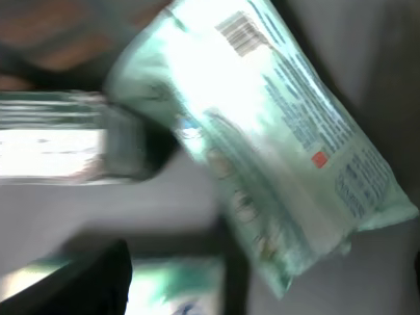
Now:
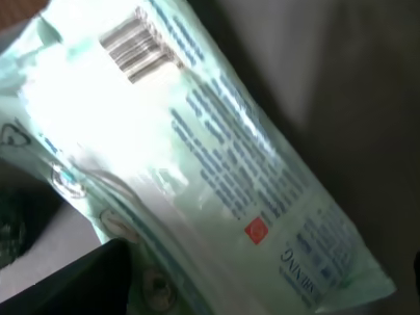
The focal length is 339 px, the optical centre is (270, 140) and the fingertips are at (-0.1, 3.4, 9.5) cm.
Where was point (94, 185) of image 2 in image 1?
[207, 126]
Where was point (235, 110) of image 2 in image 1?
[306, 78]
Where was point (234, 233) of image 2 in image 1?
[304, 161]
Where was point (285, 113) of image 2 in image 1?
[342, 88]
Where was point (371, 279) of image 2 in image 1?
[401, 206]
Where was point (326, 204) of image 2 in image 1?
[369, 146]
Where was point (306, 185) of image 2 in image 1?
[354, 131]
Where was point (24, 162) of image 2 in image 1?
[156, 113]
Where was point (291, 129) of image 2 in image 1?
[346, 100]
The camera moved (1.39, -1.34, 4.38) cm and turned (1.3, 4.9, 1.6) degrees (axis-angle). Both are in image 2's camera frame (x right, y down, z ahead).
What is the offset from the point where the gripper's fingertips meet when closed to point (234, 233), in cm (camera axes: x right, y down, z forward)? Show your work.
In image 1: (304, 161)
Lens distortion: small
Corrected for the turn = (304, 161) rotated by (-1.3, -4.9, -1.6) degrees = (276, 168)
Parallax in y = 168 - 233 = -65 px
Pixels from centre = 168 - 140 = 28 px
Depth = (focal length * move down - pixels from centre * move ahead) / parallax = (339 * (-1.34) - 28 * 4.38) / (-65) = (-454.26 - 122.64) / (-65) = -576.9 / (-65) = 8.9 cm
Right of the camera = (x - centre x) * depth / focal length = (234 - 270) * 8.9 / 339 = -0.9 cm
Down from the camera = (y - centre y) * depth / focal length = (233 - 140) * 8.9 / 339 = 2.4 cm
Offset = (right, down, depth) - fingertips = (-0.9, 2.4, 8.9) - (-0.1, 3.4, 9.5) = (-0.8, -1.0, -0.6) cm
Between the fingers? maybe
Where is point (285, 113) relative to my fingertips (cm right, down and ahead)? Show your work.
In image 1: (342, 88)
Lens distortion: small
Corrected for the turn = (342, 88) rotated by (-1.3, -4.9, -1.6) degrees = (311, 95)
Parallax in x = 311 - 285 = 26 px
Pixels from centre = 311 - 270 = 41 px
Depth = (focal length * move right - pixels from centre * move ahead) / parallax = (339 * 1.39 - 41 * 4.38) / 26 = (471.21 - 179.58) / 26 = 291.63 / 26 = 11.2 cm
Right of the camera = (x - centre x) * depth / focal length = (285 - 270) * 11.2 / 339 = 0.5 cm
Down from the camera = (y - centre y) * depth / focal length = (113 - 140) * 11.2 / 339 = -0.9 cm
Offset = (right, down, depth) - fingertips = (0.5, -0.9, 11.2) - (-0.1, 3.4, 9.5) = (0.6, -4.3, 1.7) cm
Between the fingers? no
